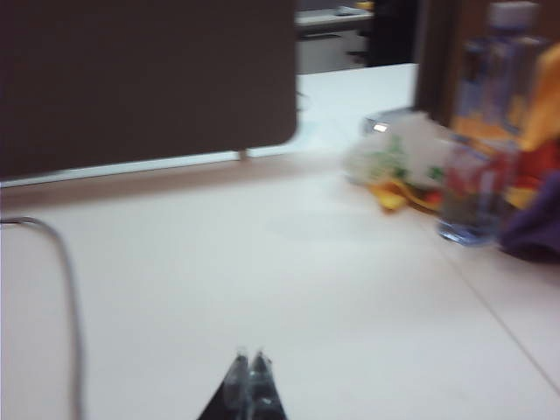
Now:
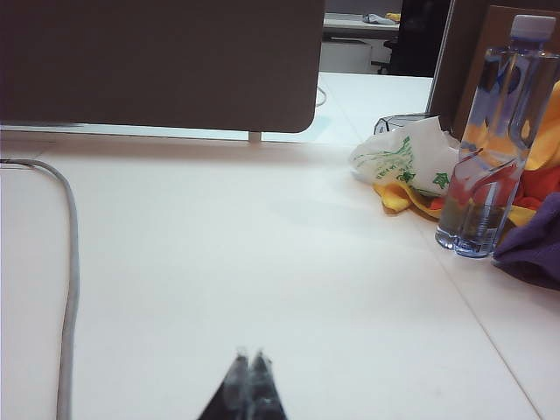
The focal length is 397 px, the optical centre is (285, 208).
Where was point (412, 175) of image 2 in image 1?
[406, 172]
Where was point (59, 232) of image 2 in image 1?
[59, 287]
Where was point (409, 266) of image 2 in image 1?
[417, 267]
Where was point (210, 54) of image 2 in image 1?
[184, 81]
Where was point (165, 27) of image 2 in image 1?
[135, 61]
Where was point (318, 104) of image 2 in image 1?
[302, 110]
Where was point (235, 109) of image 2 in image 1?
[218, 131]
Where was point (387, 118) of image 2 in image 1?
[373, 116]
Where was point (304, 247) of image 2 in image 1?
[308, 263]
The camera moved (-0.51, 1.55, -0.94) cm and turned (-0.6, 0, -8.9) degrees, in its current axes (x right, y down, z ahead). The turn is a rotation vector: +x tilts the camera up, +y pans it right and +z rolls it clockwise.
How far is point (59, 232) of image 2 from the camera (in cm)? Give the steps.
In image 1: (59, 287)
Lens distortion: small
Corrected for the turn = (59, 287) rotated by (0.6, 0, 8.9) degrees = (50, 247)
Disparity in y = 247 - 232 = 15 px
Pixels from centre = 247 - 208 = 39 px
Depth = (focal length * move down - pixels from centre * move ahead) / disparity = (397 * 1.55 - 39 * (-0.94)) / 15 = (615.35 - (-36.66)) / 15 = 652.01 / 15 = 43.5 cm
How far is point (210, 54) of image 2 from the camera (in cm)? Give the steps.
In image 1: (184, 81)
Lens distortion: small
Corrected for the turn = (184, 81) rotated by (0.6, 0, 8.9) degrees = (205, 62)
Disparity in y = 62 - 54 = 8 px, too small to triangulate
Estimated depth ≈ 58.9 cm
